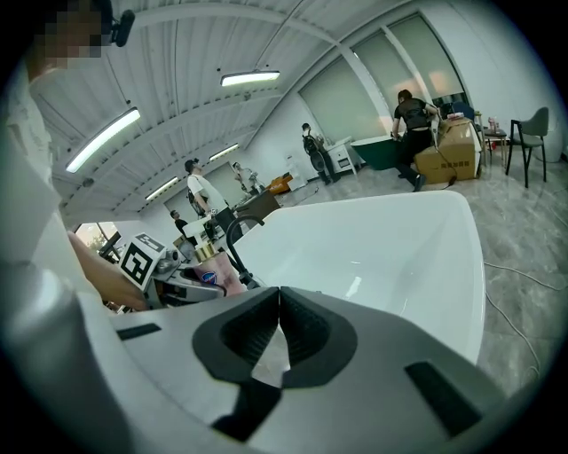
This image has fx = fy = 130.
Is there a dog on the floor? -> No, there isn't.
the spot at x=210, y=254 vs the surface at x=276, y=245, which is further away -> surface at x=276, y=245
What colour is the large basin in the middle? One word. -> White
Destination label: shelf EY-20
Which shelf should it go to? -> Shelf EY-20
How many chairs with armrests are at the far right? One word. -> One
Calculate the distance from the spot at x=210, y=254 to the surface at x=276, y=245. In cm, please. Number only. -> 117.2
